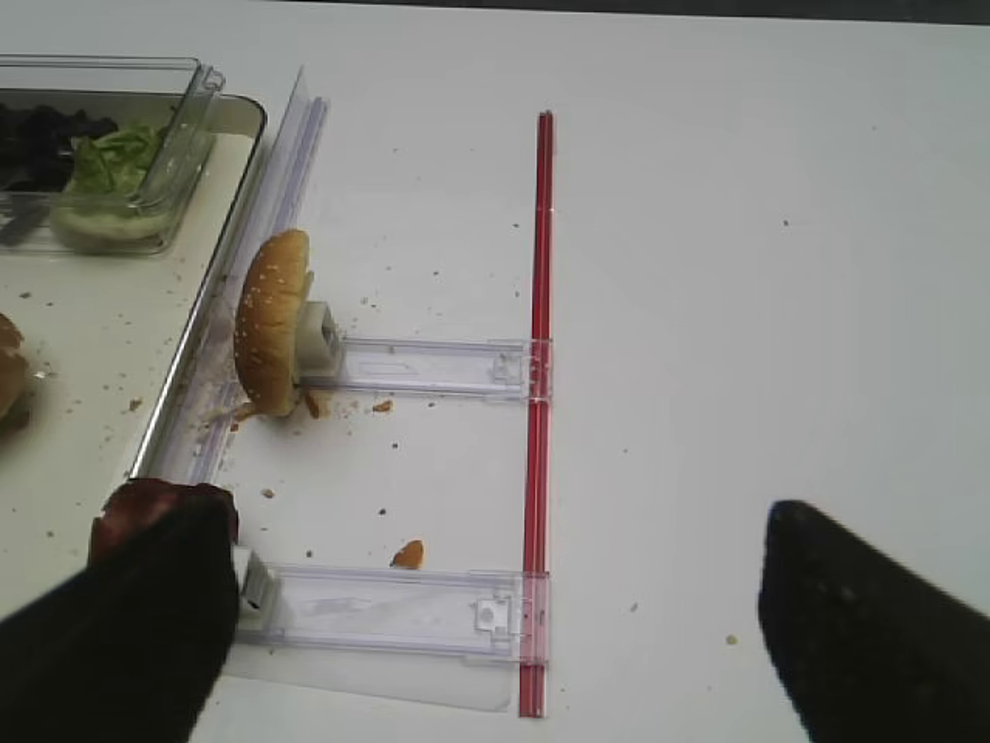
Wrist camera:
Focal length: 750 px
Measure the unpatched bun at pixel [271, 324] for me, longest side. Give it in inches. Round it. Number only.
3
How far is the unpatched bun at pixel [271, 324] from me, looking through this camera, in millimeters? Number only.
337
